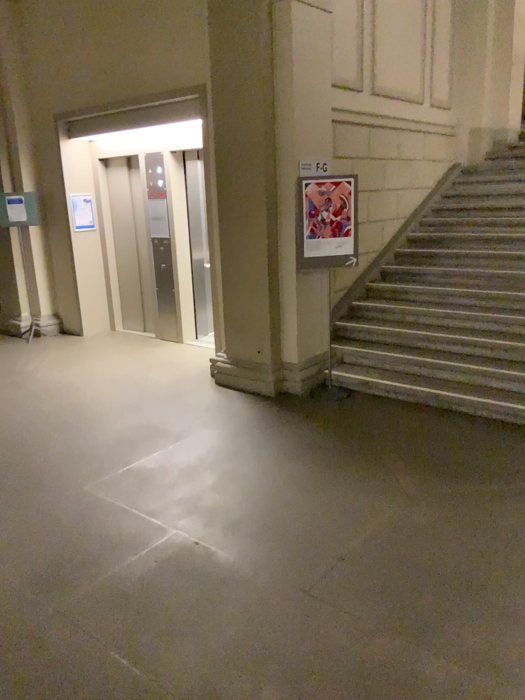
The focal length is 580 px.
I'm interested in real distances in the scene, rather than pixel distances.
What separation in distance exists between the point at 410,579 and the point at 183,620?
1009mm

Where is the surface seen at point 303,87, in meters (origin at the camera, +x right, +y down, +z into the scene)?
(0.34, -2.05, 4.65)

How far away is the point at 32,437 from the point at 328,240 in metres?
2.72

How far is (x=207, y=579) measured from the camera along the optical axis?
262cm

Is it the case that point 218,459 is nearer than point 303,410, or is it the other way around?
point 218,459

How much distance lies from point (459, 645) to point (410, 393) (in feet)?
8.80

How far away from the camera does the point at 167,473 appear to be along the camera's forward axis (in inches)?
144

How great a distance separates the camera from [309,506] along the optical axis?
321 centimetres

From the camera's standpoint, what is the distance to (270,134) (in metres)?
4.62

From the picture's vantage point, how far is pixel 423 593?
2496 mm

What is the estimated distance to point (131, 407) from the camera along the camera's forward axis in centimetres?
483

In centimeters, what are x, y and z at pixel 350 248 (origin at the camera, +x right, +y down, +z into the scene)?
(73, -77, 477)

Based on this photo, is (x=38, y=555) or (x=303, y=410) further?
(x=303, y=410)

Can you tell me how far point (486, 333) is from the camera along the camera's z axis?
16.1 feet

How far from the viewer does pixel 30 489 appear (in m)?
3.50

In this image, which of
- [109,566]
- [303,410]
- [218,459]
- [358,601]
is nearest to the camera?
[358,601]

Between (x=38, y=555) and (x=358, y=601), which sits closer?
(x=358, y=601)

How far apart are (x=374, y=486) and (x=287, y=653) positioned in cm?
137

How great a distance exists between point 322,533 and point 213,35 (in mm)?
3940

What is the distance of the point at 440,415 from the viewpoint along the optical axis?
4.39 metres

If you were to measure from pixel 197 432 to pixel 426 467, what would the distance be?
167 centimetres

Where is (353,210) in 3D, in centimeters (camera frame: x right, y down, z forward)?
(75, -108, 475)

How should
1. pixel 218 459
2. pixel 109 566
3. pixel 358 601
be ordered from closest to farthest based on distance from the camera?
pixel 358 601 < pixel 109 566 < pixel 218 459
